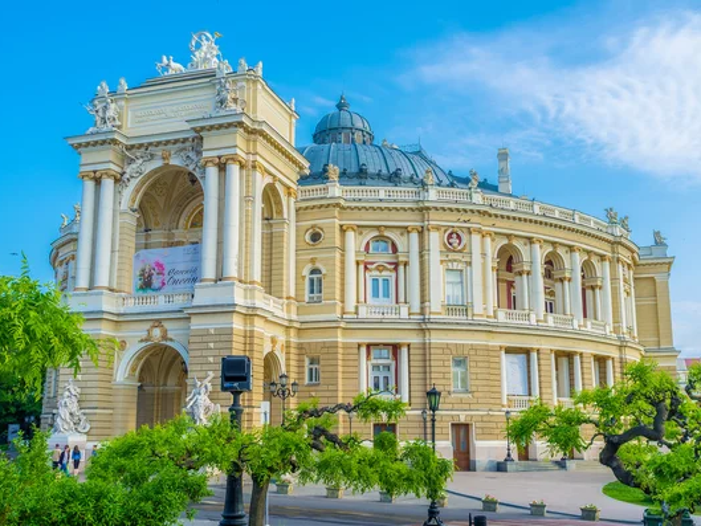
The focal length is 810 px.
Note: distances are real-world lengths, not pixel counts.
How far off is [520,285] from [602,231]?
837cm

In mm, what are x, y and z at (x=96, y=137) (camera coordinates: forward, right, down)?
(42464, -13384, -6622)

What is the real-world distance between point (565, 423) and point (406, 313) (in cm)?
2823

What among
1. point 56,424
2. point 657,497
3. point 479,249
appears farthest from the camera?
point 479,249

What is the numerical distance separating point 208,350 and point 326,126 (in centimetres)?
3318

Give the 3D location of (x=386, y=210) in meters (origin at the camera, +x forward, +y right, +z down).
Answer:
(47.51, 2.09, -3.10)

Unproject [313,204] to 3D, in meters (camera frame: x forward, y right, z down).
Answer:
(47.06, -2.16, -3.38)

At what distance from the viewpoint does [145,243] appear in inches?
1854

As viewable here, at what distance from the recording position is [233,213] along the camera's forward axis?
130ft

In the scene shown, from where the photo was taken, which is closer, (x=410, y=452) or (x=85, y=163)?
(x=410, y=452)

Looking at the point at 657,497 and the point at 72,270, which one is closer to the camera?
the point at 657,497

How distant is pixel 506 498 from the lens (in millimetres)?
31374

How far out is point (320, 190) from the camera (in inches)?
1880

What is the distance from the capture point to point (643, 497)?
106ft

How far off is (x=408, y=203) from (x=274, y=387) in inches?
531

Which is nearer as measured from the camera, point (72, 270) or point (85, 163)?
point (85, 163)

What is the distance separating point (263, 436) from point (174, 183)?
32360mm

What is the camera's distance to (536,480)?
39.3m

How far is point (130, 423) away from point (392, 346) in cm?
1518

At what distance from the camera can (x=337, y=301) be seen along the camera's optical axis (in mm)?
45869

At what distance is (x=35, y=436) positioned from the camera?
45.7 ft

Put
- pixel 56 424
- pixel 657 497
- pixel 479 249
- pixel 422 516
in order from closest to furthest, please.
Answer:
pixel 657 497
pixel 422 516
pixel 56 424
pixel 479 249

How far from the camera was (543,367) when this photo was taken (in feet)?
161
